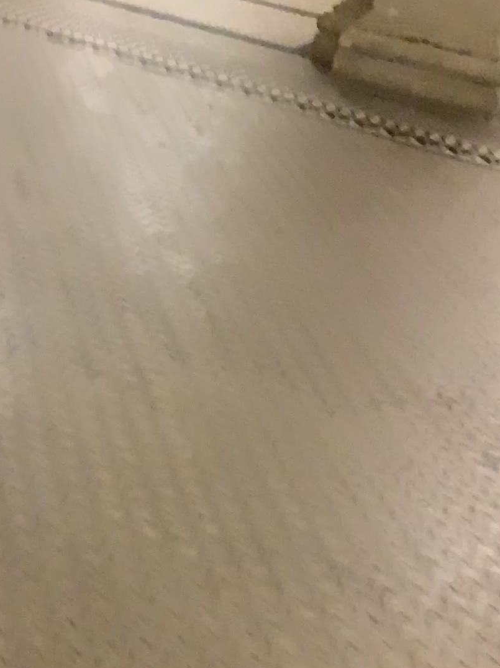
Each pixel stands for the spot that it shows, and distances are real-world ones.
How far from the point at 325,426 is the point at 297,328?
41 cm

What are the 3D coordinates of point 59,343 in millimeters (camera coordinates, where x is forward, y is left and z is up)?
(2250, 435, -20)

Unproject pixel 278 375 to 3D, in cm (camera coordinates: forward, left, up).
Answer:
(226, -6, -9)

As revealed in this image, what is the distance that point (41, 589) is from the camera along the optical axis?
1578 mm

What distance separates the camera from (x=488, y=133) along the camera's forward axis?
13.4 ft

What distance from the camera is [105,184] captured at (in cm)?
309

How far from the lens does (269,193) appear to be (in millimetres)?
3205

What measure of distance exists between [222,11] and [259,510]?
3.83m

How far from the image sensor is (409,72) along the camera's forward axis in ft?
13.8

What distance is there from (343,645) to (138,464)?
55 cm

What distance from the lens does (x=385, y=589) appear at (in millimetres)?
1696

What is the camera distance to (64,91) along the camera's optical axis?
382cm

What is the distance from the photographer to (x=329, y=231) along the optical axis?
3.01 m

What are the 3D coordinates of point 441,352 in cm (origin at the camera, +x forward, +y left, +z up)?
(246, -47, -5)

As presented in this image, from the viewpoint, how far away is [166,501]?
182cm
